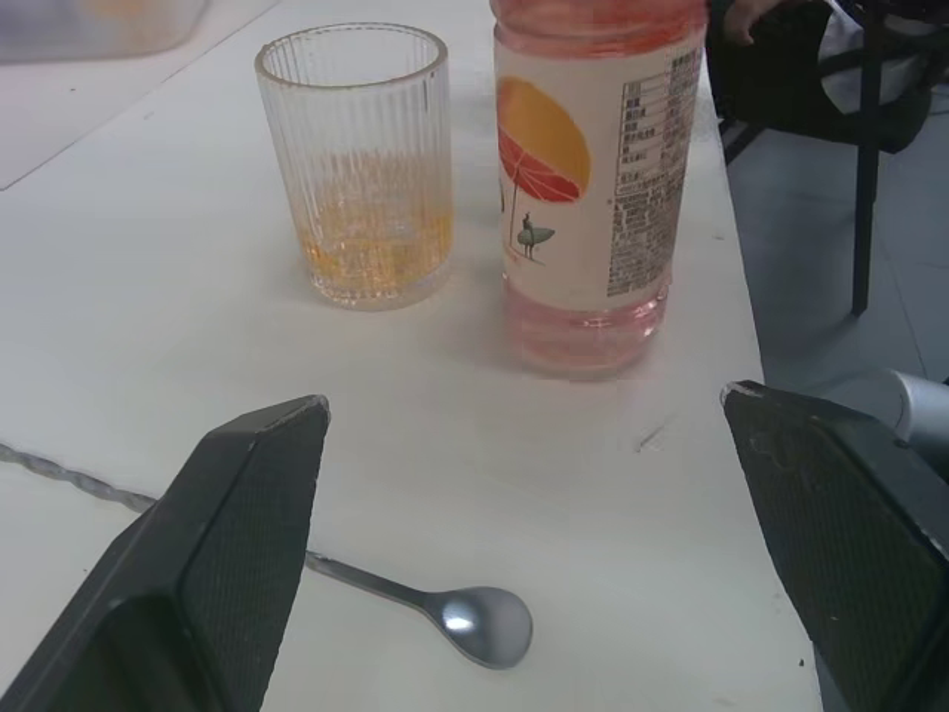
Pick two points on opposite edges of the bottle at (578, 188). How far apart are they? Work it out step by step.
Real size ~ 5.6 cm
Edges: (501, 188), (681, 188)
Apparent size = 681 - 501 = 180 px
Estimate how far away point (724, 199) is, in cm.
31.9
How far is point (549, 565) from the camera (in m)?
0.176
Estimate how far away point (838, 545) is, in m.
0.071
